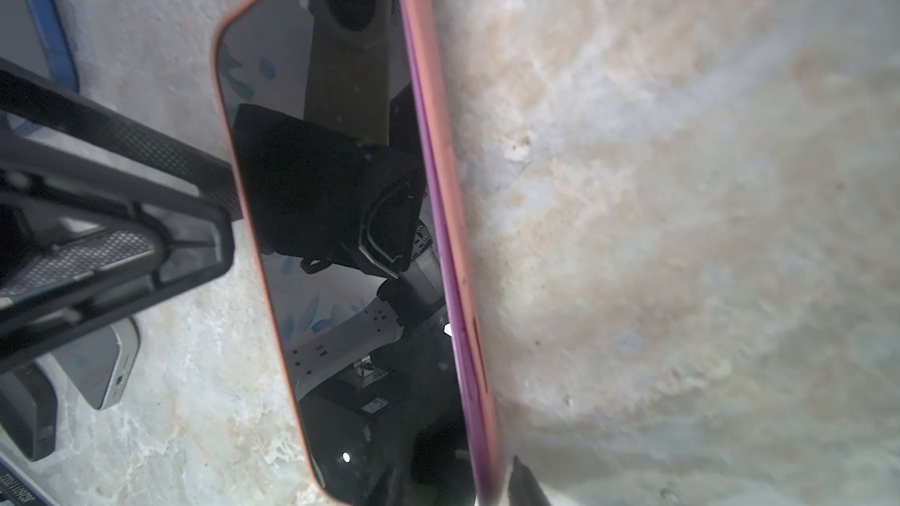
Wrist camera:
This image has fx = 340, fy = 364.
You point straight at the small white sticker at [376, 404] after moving 2.3 cm left and 1.4 cm up.
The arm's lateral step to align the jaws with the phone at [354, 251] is 2.7 cm left.
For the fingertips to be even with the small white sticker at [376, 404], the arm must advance 1.5 cm.
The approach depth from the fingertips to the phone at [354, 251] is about 2.8 cm.
